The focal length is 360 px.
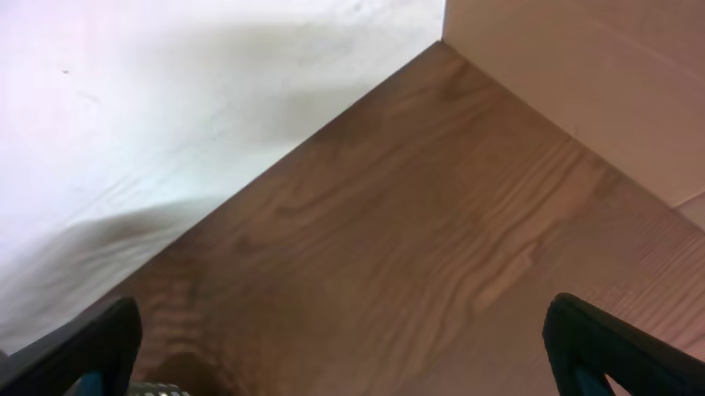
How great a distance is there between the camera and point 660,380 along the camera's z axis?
6.2cm

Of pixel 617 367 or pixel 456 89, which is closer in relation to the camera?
pixel 617 367

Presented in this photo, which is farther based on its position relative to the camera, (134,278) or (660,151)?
(134,278)

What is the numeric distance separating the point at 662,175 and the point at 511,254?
0.201 m

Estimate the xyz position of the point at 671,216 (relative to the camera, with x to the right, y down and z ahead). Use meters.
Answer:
(0.405, 0.025, 0.445)

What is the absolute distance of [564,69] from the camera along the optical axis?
0.441m

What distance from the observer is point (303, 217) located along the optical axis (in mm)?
519

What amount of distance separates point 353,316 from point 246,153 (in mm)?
264

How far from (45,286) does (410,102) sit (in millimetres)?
554

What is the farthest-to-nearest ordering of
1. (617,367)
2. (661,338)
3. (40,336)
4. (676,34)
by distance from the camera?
(40,336)
(661,338)
(676,34)
(617,367)

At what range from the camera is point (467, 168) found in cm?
50.8

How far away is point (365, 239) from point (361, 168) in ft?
0.354

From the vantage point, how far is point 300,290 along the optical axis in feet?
1.577

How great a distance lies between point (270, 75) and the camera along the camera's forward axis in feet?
1.395

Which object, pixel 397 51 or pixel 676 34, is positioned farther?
pixel 397 51

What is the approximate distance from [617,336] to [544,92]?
50.3 cm

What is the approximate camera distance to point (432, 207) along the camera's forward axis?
1.624ft

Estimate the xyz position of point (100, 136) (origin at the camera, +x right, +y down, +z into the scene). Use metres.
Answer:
(-0.242, -0.058, 0.344)

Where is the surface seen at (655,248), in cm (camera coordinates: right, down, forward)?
(37.7, 6.3, 43.5)

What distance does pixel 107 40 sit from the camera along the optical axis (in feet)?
0.948

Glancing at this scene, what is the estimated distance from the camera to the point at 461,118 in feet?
1.769

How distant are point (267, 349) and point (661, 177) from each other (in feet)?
1.758

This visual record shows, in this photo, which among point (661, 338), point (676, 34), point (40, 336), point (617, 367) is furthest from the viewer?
point (40, 336)
